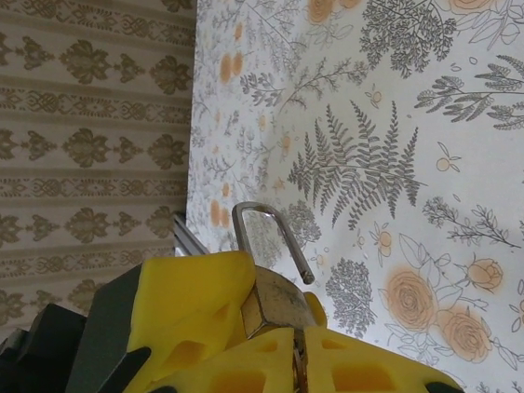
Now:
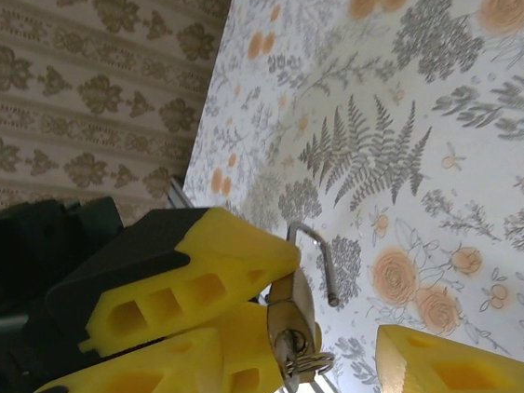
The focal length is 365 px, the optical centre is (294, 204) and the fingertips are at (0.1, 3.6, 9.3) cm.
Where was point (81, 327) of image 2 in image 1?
out of view
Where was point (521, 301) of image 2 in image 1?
out of view
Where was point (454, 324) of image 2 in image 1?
[486, 349]
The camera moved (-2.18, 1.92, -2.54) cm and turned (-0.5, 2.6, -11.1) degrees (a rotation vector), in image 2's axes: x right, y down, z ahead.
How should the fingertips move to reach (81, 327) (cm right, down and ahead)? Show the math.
In image 1: out of view, so can't triangulate
Estimated depth ≈ 10.1 cm
Right of the camera = (x − centre x) × depth ÷ focal length = (81 − 294) × 10.1 ÷ 365 = -5.9 cm
Down from the camera = (y − centre y) × depth ÷ focal length = (327 − 204) × 10.1 ÷ 365 = 3.4 cm
From the fingertips = (right, down, depth) − fingertips = (-5.9, 3.4, 10.1) − (0.1, 3.6, 9.3) = (-6.0, -0.2, 0.8) cm
Between the fingers? no
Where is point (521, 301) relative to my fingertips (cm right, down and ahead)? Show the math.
In image 1: out of view, so can't triangulate
Estimated depth ≈ 19.6 cm
Right of the camera ≈ 12.4 cm
Down from the camera ≈ 5.3 cm
From the fingertips = (right, down, depth) − fingertips = (12.4, 5.3, 19.6) − (0.1, 3.6, 9.3) = (12.3, 1.7, 10.3) cm
Between the fingers? no
